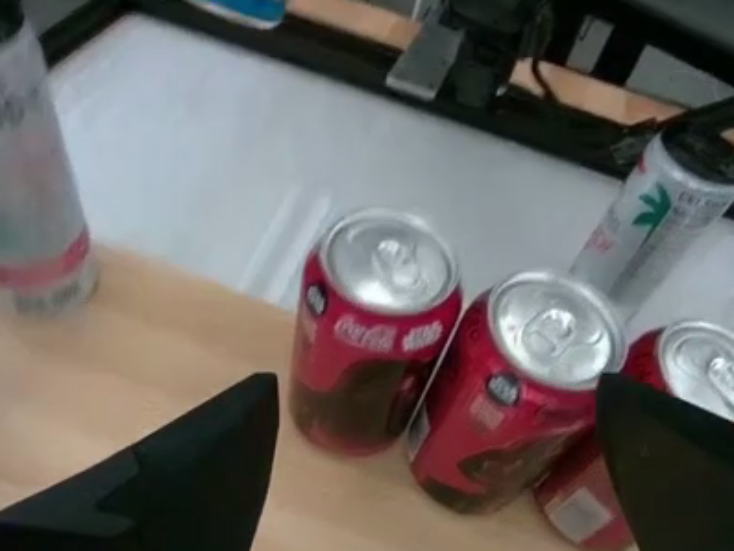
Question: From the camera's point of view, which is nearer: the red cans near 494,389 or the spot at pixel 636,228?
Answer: red cans near 494,389

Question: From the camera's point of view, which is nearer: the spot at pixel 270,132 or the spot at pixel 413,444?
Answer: spot at pixel 413,444

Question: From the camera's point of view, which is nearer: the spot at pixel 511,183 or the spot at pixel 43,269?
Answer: spot at pixel 43,269

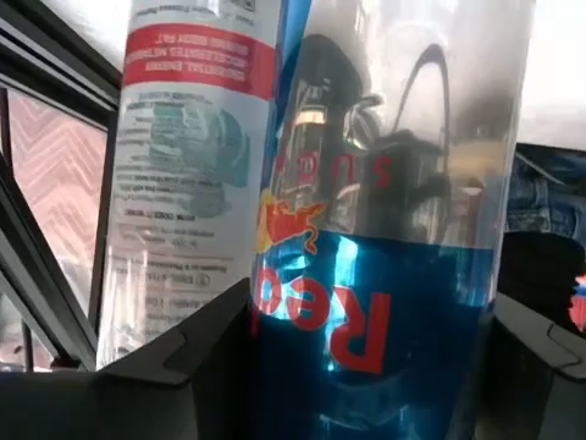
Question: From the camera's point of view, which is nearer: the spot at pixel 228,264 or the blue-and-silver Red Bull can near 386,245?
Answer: blue-and-silver Red Bull can near 386,245

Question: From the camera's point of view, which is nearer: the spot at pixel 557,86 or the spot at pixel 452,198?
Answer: spot at pixel 452,198

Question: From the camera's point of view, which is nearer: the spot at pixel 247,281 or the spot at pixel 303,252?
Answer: spot at pixel 303,252

